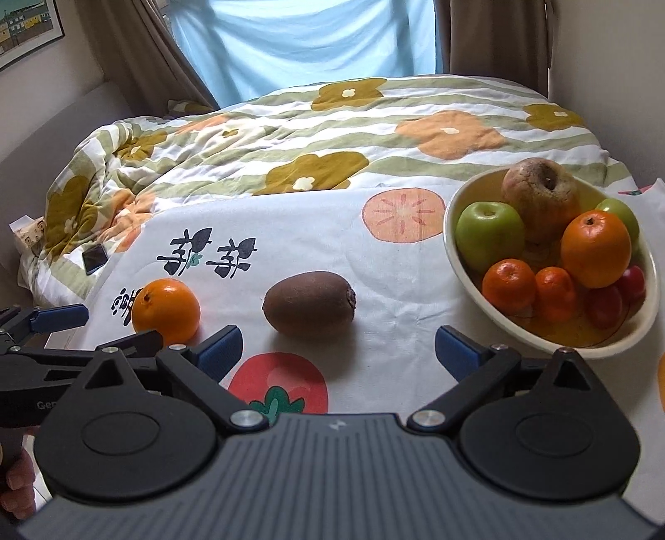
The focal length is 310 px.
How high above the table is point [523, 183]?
0.064 meters
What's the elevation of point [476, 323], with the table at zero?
0.000 meters
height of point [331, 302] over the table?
0.030 meters
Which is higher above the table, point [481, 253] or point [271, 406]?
point [481, 253]
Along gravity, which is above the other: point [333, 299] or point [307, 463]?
point [307, 463]
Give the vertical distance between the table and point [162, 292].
0.047 meters
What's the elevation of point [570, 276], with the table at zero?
0.036 meters
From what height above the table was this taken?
0.197 meters
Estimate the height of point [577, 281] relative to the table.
0.035 meters
